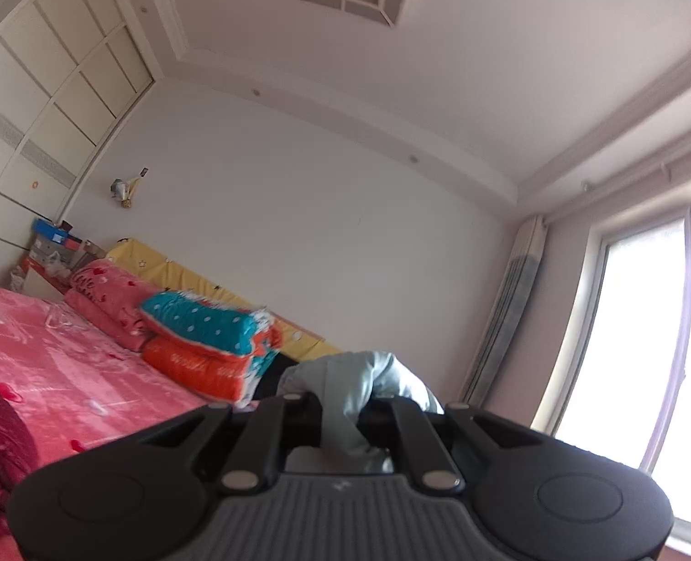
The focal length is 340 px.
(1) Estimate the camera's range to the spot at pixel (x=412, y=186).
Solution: approx. 2.42 metres
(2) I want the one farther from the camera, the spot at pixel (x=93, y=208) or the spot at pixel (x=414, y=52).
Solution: the spot at pixel (x=93, y=208)
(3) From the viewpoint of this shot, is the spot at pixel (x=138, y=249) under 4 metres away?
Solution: yes
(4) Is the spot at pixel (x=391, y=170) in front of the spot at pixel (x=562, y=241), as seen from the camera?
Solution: no
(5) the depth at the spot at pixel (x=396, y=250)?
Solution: approx. 2.32 metres
